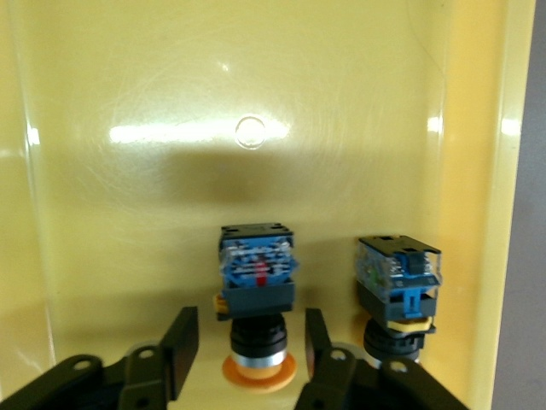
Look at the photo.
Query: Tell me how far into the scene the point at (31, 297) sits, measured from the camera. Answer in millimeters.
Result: The point at (31, 297) sits about 162 millimeters away.
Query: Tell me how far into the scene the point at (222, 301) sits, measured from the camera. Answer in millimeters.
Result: The point at (222, 301) sits about 159 millimeters away.
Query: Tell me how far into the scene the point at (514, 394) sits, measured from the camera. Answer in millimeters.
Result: The point at (514, 394) sits about 226 millimeters away.
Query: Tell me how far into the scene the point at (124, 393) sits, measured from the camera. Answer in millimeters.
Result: The point at (124, 393) sits about 89 millimeters away.
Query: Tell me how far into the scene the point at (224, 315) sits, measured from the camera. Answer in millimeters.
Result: The point at (224, 315) sits about 156 millimeters away.
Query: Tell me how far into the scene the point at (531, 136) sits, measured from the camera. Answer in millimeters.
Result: The point at (531, 136) sits about 200 millimeters away.
